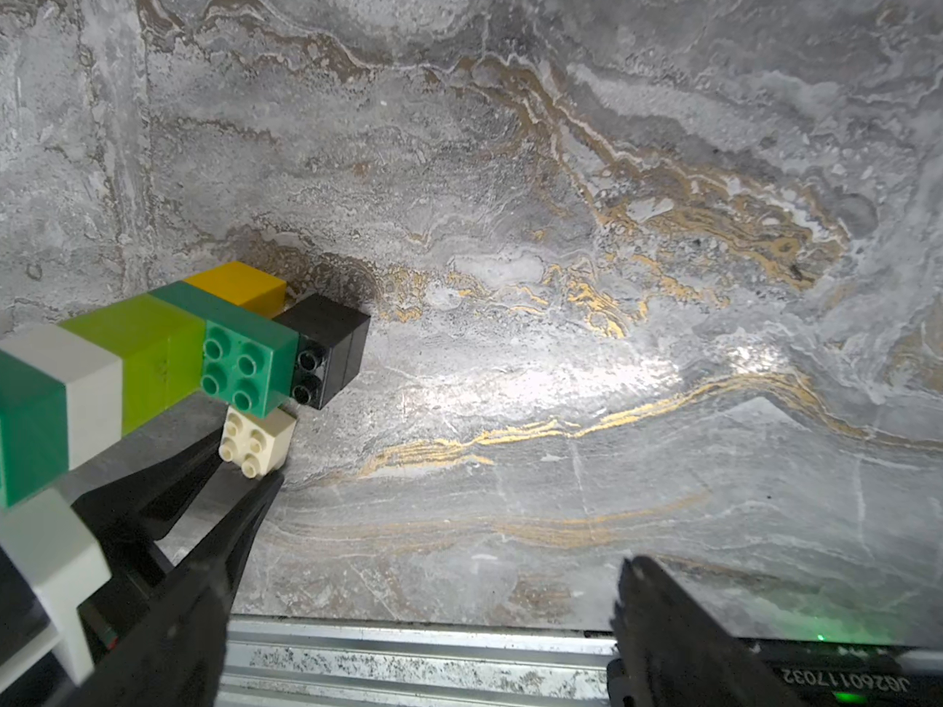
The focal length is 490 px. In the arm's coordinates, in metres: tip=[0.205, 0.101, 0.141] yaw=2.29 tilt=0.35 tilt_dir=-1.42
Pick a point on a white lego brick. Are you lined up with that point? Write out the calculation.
White lego brick: pixel (46, 348)
Going straight down, the gripper lands at: (524, 348)
Offset right in the picture ≈ -0.144 m
Offset up in the picture ≈ 0.018 m
Picture right, in the arm's axes = (cos(yaw), sin(yaw)) = (cos(2.29), sin(2.29)) = (-0.659, 0.752)
Picture up, in the arm's axes = (-sin(yaw), cos(yaw)) = (-0.752, -0.659)
Move = offset right * picture right + offset up * picture up = -0.144 * (-0.659, 0.752) + 0.018 * (-0.752, -0.659) = (0.081, -0.120) m
Goal = tip + move = (0.205, 0.101) + (0.081, -0.120) = (0.286, -0.019) m
Distance to move = sqrt(0.081^2 + (-0.120)^2) = 0.145 m
Lined up (within 0.02 m)? 0.145 >= 0.02, so no
